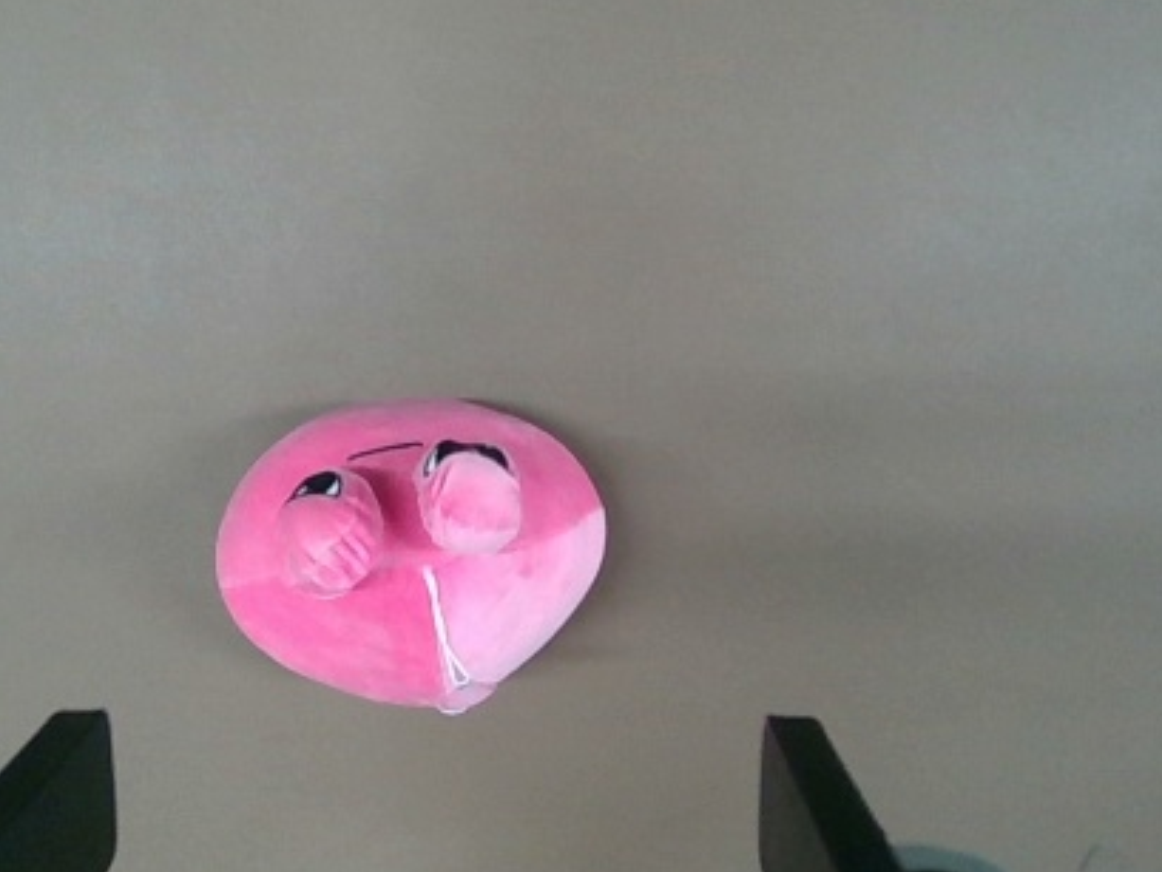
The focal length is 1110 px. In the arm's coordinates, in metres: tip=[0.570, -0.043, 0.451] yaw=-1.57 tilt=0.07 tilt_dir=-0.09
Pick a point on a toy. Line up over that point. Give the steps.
Toy: pixel (413, 543)
Going straight down, the gripper lands at: (478, 506)
Error right in the image: about -0.029 m
Error up in the image: about -0.021 m
Image right, in the arm's axes = (cos(yaw), sin(yaw)) = (cos(-1.57), sin(-1.57)) = (0.001, -1.000)
Image up, in the arm's axes = (-sin(yaw), cos(yaw)) = (1.000, 0.001)
Move = error right * image right + error up * image up = -0.029 * (0.001, -1.000) + (-0.021) * (1.000, 0.001) = (-0.021, 0.029) m
Target = tip + move = (0.570, -0.043) + (-0.021, 0.029) = (0.549, -0.014) m
Distance to move = sqrt((-0.021)^2 + 0.029^2) = 0.036 m
Already lined up (within 0.02 m)? 0.036 >= 0.02, so no
